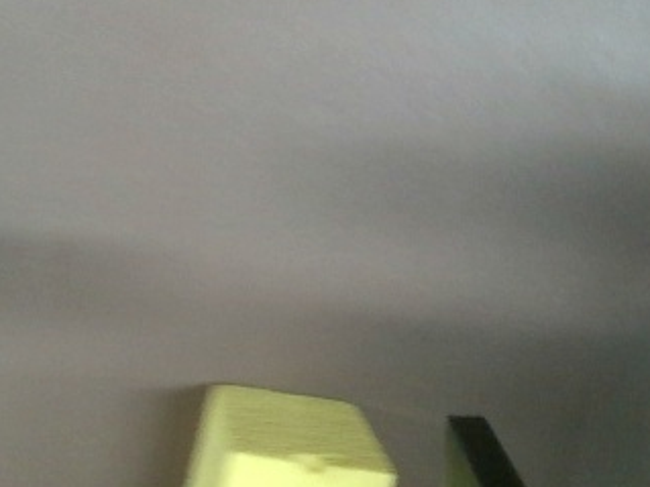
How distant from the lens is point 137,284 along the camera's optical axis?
0.307 m

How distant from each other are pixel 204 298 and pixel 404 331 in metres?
0.084

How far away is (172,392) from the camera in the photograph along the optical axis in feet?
1.052

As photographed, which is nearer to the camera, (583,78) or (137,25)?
(137,25)

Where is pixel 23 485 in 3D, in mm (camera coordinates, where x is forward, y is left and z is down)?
(317, 120, 96)

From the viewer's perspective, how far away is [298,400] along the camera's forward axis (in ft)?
1.057

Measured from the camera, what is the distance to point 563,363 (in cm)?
35.5

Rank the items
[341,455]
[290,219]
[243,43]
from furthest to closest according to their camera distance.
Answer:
1. [290,219]
2. [243,43]
3. [341,455]

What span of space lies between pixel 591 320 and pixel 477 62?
12.4 cm

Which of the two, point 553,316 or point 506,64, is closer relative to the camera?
point 506,64

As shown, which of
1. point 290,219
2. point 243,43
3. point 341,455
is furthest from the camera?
point 290,219

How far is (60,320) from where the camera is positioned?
0.304 meters

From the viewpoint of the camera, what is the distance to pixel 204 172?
30.2cm

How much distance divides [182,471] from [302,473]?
89 mm

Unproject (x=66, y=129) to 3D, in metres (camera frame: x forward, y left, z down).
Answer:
(0.287, 0.097, -0.043)

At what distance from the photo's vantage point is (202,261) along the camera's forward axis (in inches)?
12.21

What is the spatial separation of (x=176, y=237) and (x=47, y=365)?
71 mm

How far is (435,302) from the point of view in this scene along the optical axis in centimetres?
33.6

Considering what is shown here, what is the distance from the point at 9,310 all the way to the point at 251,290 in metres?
0.094

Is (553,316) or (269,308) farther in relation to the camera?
(553,316)

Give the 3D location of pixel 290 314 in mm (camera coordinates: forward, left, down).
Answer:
(323, 14, 28)

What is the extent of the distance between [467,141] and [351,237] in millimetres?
61

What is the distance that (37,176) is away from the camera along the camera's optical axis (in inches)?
11.36
